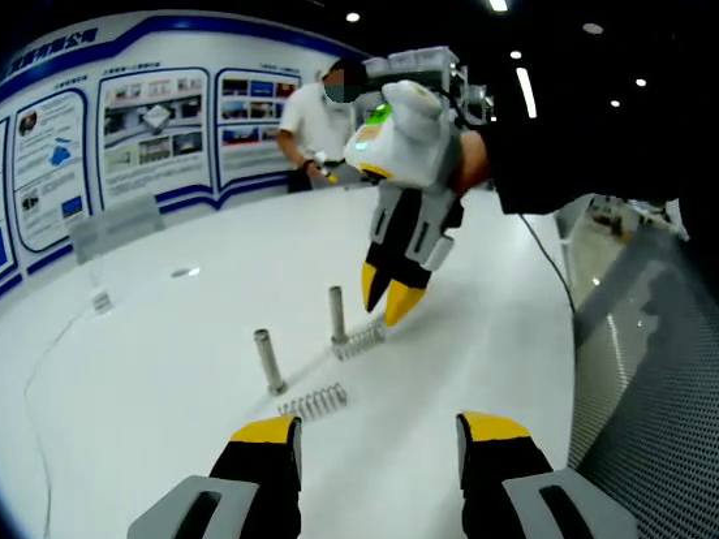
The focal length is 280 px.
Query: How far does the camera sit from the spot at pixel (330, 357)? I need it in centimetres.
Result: 24.5 cm
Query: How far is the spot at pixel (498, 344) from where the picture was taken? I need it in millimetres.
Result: 248 mm
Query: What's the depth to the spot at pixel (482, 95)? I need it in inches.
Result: 114.0 in
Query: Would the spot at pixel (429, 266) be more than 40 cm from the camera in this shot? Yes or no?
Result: no
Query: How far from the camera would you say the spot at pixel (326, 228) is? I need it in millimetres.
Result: 657 mm
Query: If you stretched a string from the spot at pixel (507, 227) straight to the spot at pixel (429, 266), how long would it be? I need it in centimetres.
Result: 61.0 cm
